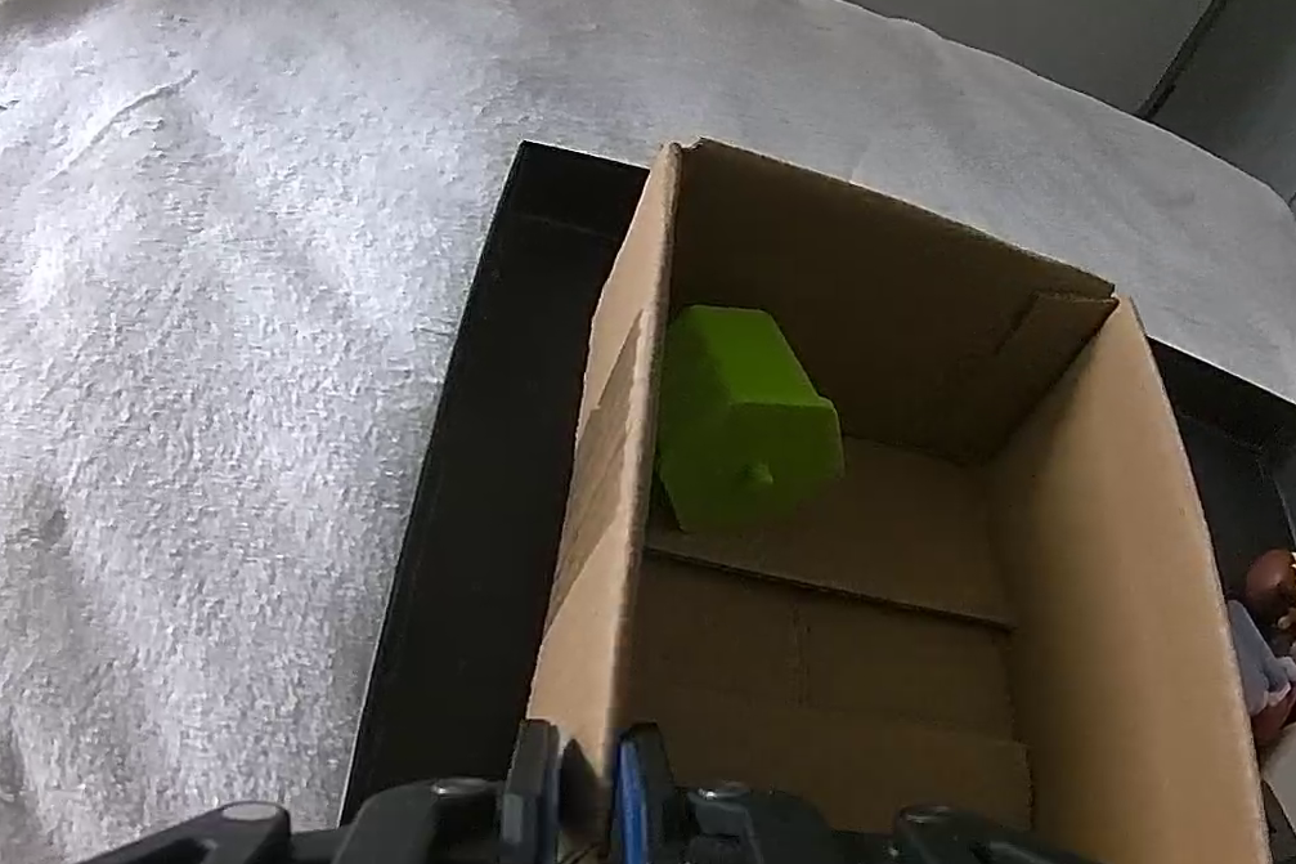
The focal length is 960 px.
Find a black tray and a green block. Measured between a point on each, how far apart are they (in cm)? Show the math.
Black tray: pixel (451, 676), depth ≈ 24.7 cm
Green block: pixel (744, 432), depth ≈ 25.9 cm
Offset across the image ≈ 10.1 cm
Depth offset = 25.9 - 24.7 = 1.2 cm
Total distance = √(offset across the image² + depth offset²) = √(10.1² + 1.2²) = 10.2 cm
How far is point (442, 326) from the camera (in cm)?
32.5
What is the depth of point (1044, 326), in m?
0.275
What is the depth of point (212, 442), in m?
0.277
